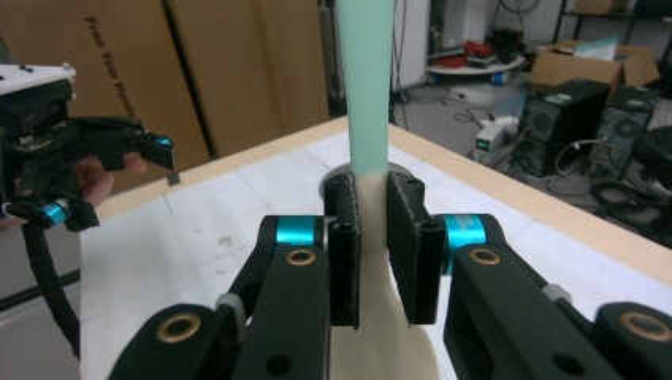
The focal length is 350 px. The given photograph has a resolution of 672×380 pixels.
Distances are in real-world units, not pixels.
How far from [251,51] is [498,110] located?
1661 mm

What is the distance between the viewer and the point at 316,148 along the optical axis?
0.651 meters

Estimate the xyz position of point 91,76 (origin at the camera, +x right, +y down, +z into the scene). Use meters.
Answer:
(-1.083, -0.501, 1.515)

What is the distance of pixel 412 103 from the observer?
8.410 feet

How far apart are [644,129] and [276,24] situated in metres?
1.695

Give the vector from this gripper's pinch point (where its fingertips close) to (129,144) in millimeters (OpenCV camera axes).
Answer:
(-205, -49, 213)

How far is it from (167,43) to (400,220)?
1.859 metres

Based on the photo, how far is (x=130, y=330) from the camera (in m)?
0.350

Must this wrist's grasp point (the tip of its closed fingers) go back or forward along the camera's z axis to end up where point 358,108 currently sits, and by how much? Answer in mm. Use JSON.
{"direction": "back", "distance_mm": 19}

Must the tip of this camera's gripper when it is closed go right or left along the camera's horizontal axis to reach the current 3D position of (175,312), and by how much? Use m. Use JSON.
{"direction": "left", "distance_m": 0.034}

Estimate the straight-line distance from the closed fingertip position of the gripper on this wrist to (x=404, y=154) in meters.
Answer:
0.506

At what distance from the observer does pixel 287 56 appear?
186.1 centimetres

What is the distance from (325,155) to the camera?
0.621 m

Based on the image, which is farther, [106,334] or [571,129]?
[571,129]

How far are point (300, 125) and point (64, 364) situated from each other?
1531mm

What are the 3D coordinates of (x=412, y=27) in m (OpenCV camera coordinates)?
(0.548, -1.150, 2.434)

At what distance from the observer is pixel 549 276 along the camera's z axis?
0.357m

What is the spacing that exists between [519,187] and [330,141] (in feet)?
1.102

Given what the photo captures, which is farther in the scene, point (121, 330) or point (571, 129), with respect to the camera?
point (571, 129)

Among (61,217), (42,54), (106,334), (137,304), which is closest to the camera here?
(61,217)

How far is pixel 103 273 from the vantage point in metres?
0.423

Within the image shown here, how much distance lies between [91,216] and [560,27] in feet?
10.809

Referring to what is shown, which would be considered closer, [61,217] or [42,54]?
[61,217]

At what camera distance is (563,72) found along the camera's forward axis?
225.8cm

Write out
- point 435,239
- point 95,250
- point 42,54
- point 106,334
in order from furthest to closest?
1. point 42,54
2. point 95,250
3. point 106,334
4. point 435,239

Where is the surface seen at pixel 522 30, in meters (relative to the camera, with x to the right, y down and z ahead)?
(1.592, -1.356, 2.917)

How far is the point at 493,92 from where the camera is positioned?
2.610m
